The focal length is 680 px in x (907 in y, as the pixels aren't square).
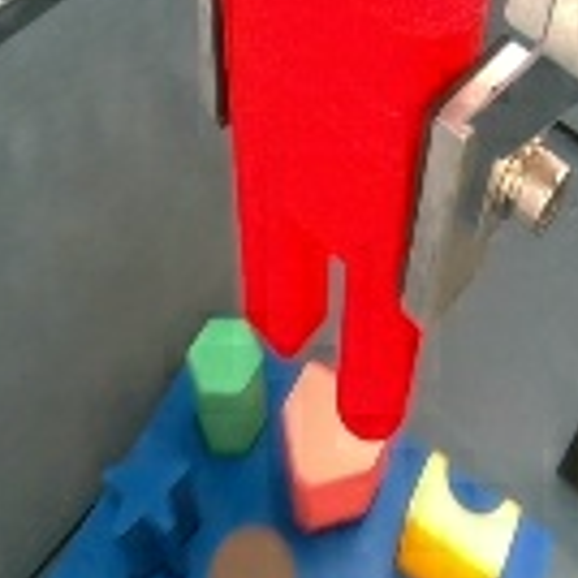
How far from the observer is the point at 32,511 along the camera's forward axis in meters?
0.409

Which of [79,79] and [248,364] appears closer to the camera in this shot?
[248,364]

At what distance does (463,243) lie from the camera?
121 millimetres

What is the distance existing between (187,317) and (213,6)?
1.109 feet

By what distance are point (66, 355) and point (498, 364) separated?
0.297 m

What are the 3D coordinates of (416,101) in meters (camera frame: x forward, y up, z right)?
(0.110, 0.023, 0.021)

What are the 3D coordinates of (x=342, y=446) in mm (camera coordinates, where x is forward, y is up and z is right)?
(342, -60, 27)

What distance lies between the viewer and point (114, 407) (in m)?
0.437

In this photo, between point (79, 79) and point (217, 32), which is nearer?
point (217, 32)

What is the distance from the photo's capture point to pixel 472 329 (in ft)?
1.640

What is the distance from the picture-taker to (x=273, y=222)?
162 mm

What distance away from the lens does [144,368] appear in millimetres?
448

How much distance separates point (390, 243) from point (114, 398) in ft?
1.103

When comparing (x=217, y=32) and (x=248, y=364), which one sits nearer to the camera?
(x=217, y=32)

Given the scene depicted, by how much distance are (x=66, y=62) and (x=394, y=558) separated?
29.8cm

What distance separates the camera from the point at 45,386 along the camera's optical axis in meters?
0.413

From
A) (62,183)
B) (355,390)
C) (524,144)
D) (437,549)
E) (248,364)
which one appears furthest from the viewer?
(62,183)

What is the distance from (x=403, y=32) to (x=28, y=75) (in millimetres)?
358

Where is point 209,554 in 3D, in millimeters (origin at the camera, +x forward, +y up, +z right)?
(369, -110, -44)

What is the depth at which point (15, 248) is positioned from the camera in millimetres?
405

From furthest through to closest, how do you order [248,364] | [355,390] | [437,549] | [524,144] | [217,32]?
[248,364]
[437,549]
[355,390]
[217,32]
[524,144]

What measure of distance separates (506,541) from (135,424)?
0.242m

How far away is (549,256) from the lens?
0.532 m
